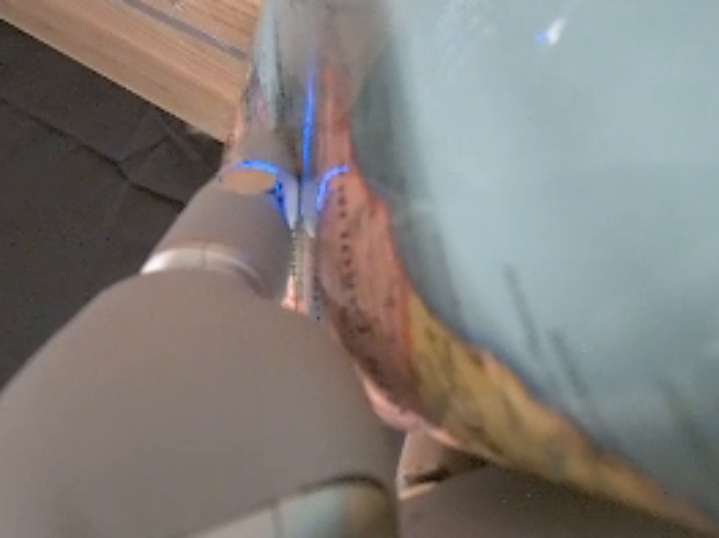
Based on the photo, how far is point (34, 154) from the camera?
870 millimetres

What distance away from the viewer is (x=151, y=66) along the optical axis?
0.571m

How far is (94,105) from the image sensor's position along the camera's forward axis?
84.4 centimetres

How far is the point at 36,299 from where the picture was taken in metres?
0.847

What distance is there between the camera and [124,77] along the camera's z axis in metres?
0.680

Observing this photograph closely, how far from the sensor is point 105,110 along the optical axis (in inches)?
33.02

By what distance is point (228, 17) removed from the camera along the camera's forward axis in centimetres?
36.3
